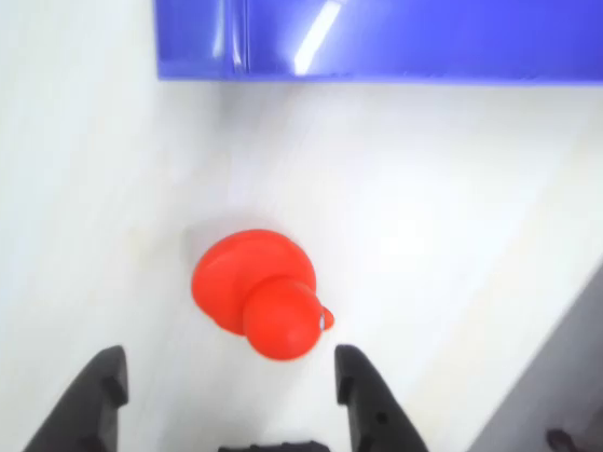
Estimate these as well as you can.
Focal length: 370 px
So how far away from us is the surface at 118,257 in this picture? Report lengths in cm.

~18.3 centimeters

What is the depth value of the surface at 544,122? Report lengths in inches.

~8.6 inches

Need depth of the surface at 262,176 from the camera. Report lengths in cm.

~19.6 centimeters

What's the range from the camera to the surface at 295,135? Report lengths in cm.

~20.0 centimeters

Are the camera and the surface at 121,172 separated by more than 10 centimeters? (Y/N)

Y

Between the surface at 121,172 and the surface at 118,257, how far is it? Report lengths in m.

~0.044 meters

